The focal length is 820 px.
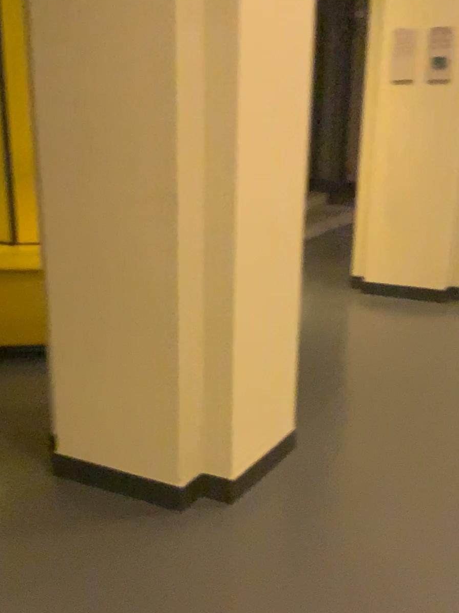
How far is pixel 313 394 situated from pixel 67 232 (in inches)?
60.9

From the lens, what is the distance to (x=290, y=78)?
2.86 meters

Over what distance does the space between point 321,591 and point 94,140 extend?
1.53 metres

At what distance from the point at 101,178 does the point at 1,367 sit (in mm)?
1860

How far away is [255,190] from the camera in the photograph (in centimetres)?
268

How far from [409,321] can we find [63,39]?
2.97 metres

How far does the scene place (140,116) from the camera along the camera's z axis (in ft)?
8.29

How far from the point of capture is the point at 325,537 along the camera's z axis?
2630 millimetres

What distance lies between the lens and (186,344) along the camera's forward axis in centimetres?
262

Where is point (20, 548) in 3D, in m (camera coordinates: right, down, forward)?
(-0.65, 0.76, 2.53)

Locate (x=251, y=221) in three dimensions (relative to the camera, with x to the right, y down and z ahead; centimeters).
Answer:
(7, -27, 264)

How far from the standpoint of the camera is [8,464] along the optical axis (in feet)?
10.1

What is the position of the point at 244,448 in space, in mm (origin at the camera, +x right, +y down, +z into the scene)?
(52, 501, 2887)

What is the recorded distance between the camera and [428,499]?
2890mm

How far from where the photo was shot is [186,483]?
9.20 ft

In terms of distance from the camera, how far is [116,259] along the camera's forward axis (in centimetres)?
268
